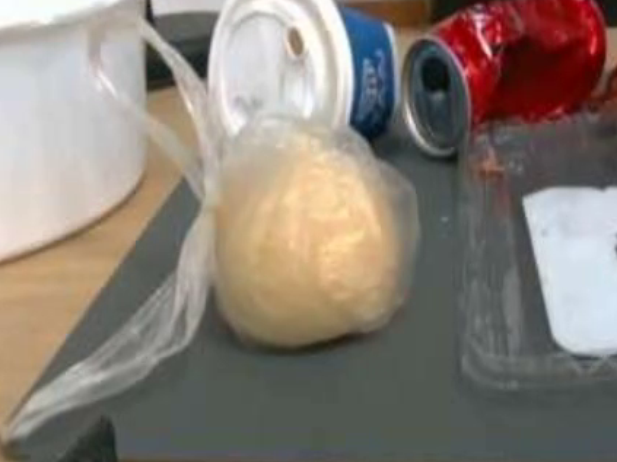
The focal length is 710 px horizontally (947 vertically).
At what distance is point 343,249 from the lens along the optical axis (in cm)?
27.1

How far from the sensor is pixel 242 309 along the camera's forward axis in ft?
0.916

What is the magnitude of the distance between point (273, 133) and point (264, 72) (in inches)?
4.37

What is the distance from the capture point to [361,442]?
0.232 m

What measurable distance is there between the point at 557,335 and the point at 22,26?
0.255 metres

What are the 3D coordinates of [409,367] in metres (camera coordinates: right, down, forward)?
(0.038, 0.039, 0.264)

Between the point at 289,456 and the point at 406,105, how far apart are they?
24.6 cm

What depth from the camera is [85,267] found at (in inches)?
14.61

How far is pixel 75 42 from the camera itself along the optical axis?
14.39 inches

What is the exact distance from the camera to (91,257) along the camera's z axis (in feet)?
1.247

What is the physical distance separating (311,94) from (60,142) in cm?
12.8

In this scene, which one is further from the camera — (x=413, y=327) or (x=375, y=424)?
(x=413, y=327)

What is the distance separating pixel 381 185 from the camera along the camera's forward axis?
0.958ft

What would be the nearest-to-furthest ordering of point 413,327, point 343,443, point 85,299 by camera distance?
point 343,443, point 413,327, point 85,299

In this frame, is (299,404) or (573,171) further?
(573,171)

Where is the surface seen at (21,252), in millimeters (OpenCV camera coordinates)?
(-149, 10, 382)

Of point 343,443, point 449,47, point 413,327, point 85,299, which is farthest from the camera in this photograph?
point 449,47

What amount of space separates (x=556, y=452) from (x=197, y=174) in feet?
0.564

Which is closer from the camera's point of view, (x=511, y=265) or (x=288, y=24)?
(x=511, y=265)

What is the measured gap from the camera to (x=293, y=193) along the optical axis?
276mm

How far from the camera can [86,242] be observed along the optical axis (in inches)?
15.50

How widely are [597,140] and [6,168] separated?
31.0 cm

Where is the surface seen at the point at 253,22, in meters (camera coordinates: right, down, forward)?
(-0.028, -0.081, 0.396)
